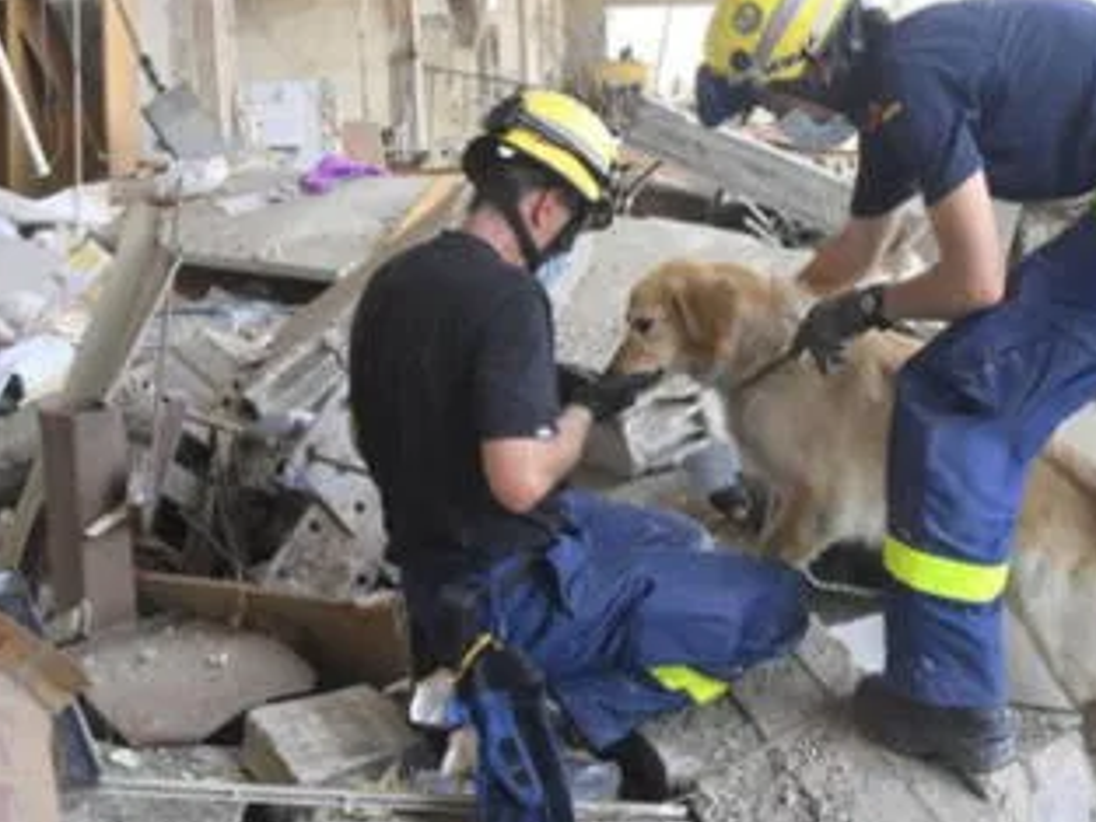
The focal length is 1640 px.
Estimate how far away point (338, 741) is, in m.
3.473
